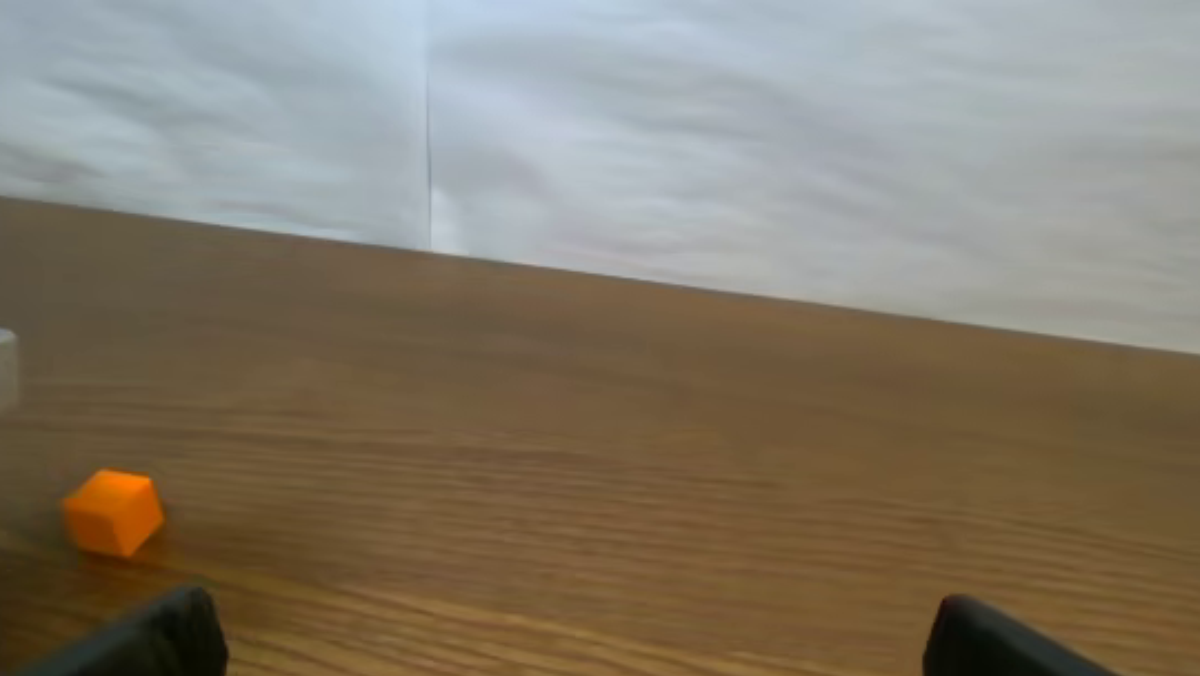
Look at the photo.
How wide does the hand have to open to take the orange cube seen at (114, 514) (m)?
I'd put it at 0.04 m.
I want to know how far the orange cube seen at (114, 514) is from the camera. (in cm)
Maybe 32 cm.
